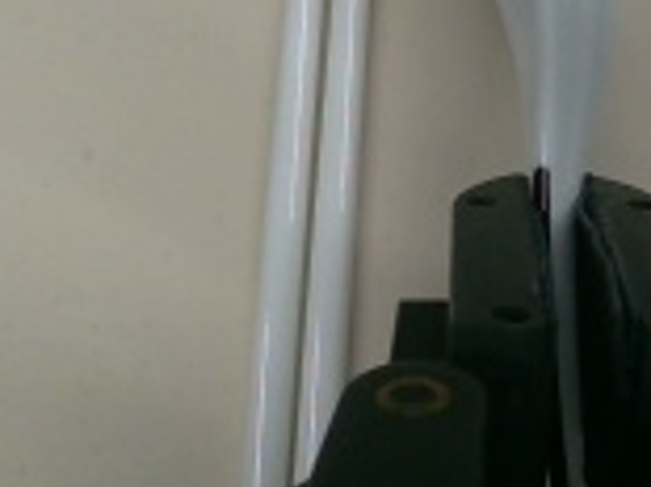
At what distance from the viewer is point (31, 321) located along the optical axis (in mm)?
135

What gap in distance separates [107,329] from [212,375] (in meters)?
0.016

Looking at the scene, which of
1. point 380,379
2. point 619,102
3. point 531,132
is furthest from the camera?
point 619,102

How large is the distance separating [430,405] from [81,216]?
0.253 ft

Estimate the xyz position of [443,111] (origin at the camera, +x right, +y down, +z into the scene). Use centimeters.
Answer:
(1.7, -1.9, 12.8)

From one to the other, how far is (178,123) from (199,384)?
0.036 metres

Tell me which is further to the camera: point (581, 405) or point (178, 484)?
point (178, 484)

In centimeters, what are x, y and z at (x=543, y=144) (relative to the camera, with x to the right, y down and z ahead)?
(2.4, -1.1, 9.9)

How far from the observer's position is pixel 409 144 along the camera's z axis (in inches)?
5.05

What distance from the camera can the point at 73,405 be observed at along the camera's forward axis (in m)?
0.134

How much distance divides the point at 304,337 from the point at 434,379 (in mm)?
56

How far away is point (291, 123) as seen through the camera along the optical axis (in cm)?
12.9

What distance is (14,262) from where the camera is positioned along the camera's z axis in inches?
5.32

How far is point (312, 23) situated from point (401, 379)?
69 mm

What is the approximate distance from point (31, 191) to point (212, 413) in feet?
0.131

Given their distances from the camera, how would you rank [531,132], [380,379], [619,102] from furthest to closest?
[619,102]
[531,132]
[380,379]

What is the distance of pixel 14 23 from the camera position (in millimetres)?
136

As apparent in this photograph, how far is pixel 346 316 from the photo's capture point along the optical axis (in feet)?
0.421

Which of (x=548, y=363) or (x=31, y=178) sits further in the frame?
(x=31, y=178)

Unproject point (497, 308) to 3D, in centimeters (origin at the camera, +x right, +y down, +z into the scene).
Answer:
(1.5, 0.6, 7.9)

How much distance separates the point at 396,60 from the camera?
0.422 ft

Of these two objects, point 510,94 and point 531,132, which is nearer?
point 531,132

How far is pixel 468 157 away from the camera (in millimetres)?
127
